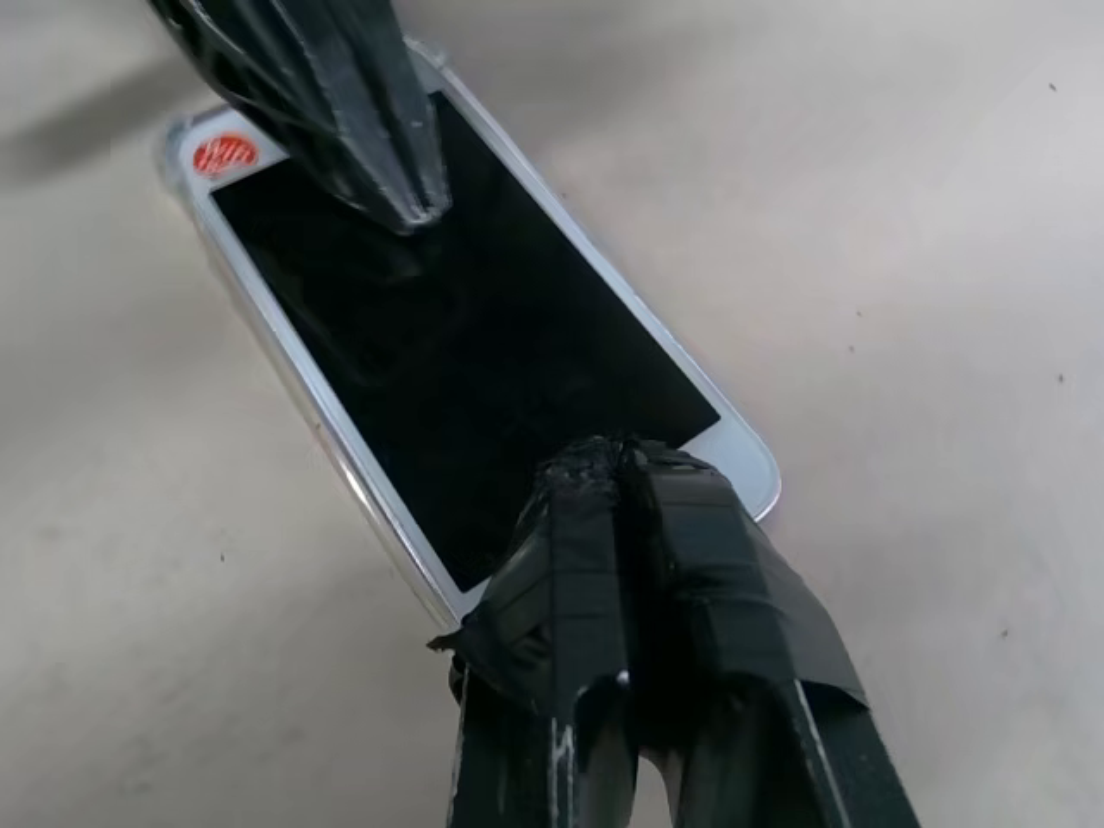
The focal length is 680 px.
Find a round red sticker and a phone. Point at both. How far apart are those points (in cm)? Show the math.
Round red sticker: pixel (228, 150), depth ≈ 12.9 cm
Phone: pixel (435, 444), depth ≈ 11.1 cm
Gap across the image ≈ 7.0 cm
Depth gap = 12.9 − 11.1 = 1.8 cm
Total distance = √(gap across the image² + depth gap²) = √(7.0² + 1.8²) = 7.2 cm
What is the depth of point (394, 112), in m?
0.110
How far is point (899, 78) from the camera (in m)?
0.151
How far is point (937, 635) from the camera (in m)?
0.108
